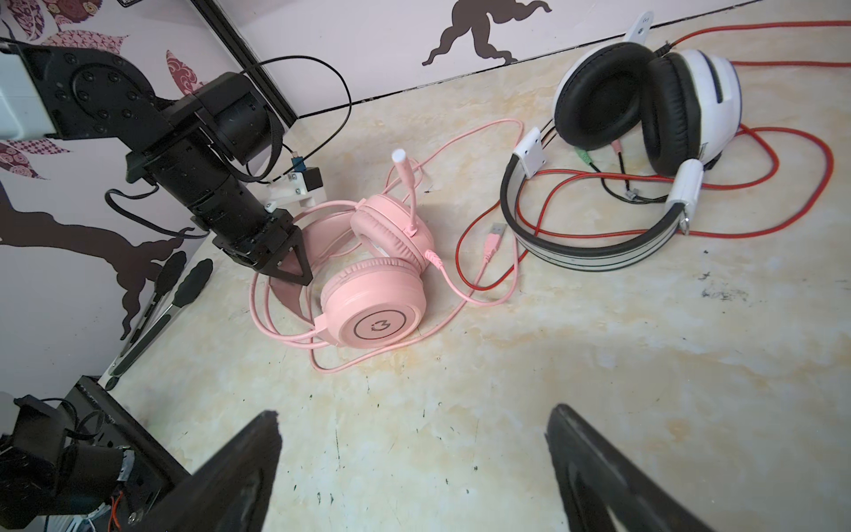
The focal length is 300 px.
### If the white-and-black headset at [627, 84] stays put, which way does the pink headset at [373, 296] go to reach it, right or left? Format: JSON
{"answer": "right"}

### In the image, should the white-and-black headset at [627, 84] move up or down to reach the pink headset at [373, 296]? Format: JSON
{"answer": "down"}

